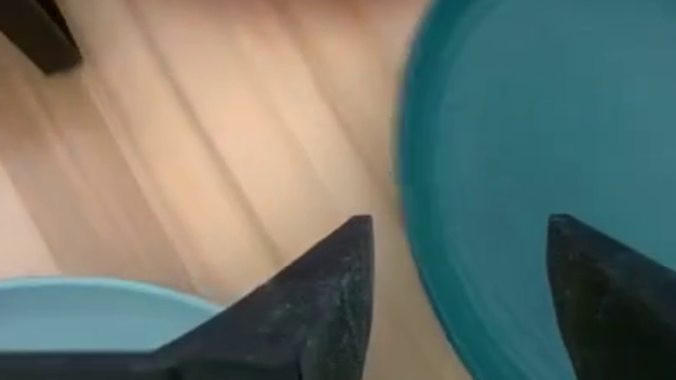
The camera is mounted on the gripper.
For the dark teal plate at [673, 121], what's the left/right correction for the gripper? Right by 0.085 m.
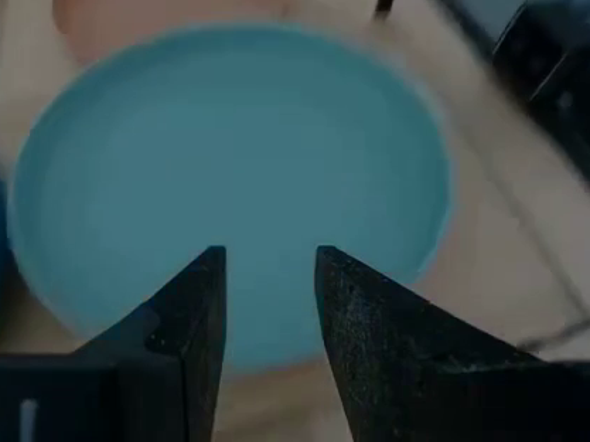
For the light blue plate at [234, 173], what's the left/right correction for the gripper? Left by 0.012 m.
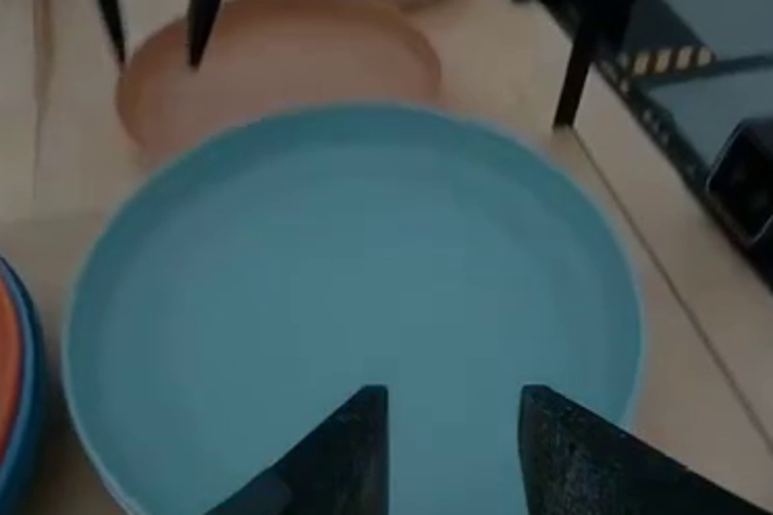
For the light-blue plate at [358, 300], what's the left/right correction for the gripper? Left by 0.028 m.
